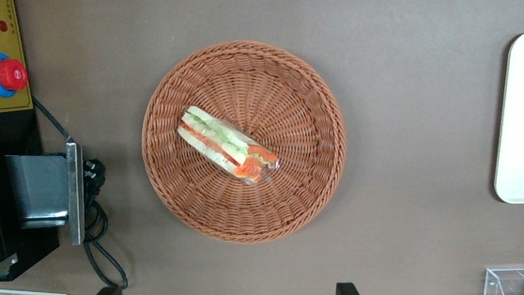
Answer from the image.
Give your best guess for how wide the round reddish-brown wicker basket is. Give it in inches.
=> approximately 11.4 in
